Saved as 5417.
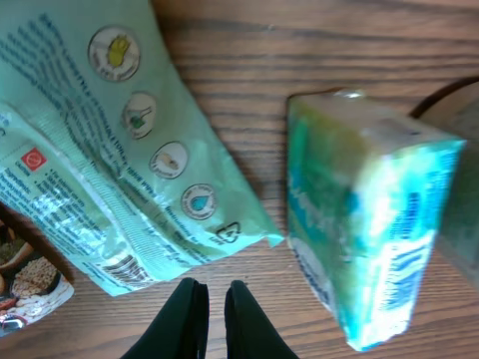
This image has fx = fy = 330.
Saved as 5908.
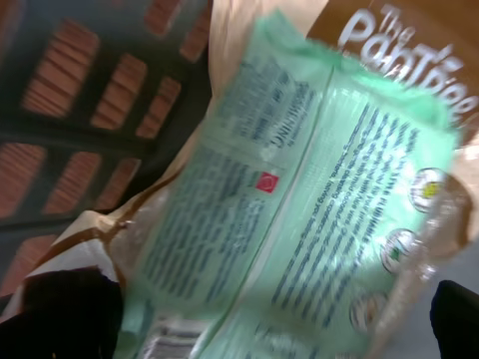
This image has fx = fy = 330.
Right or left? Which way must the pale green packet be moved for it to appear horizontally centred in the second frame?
left
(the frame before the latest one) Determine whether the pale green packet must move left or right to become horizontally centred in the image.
right
